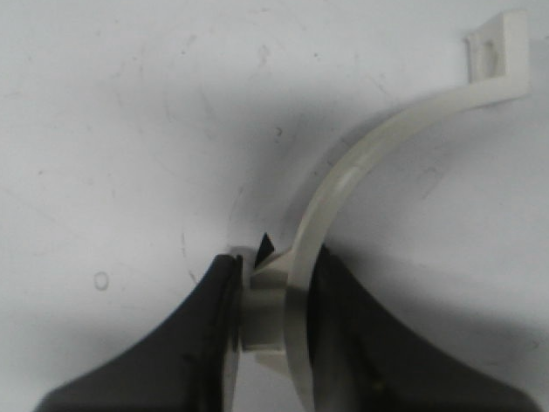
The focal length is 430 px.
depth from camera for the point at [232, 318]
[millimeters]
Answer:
around 102 millimetres
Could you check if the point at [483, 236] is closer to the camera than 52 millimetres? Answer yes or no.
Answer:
no
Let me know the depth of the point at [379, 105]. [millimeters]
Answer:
around 120 millimetres
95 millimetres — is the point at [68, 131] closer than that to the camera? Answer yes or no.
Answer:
no
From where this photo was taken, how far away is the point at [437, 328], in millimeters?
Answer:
around 126 millimetres
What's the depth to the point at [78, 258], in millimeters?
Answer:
around 129 millimetres
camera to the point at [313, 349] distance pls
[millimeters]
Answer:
around 111 millimetres
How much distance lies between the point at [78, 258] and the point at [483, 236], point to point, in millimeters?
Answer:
around 118 millimetres
